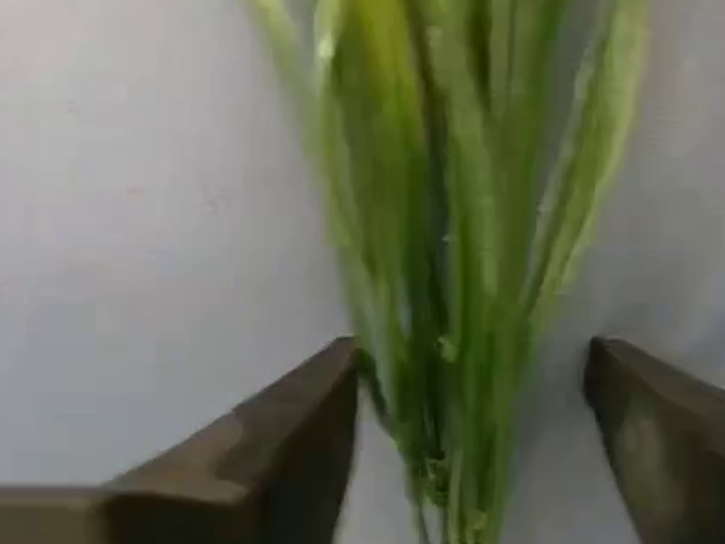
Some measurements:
**Looking at this photo, what's the depth of the surface at (343,332)? A rough figure will do.**
That's 0.12 m.

**Looking at this photo, what's the depth of the surface at (240,11)? A rough figure will do.**
That's 0.11 m.

**Looking at this photo, what's the depth of the surface at (180,253)? A rough figure will do.**
That's 0.13 m.

**Looking at this photo, what's the depth of the surface at (389,149)? A rough figure will do.**
That's 0.09 m.

**Looking at this photo, what's the depth of the surface at (286,325)? A rough figure will do.**
That's 0.13 m.

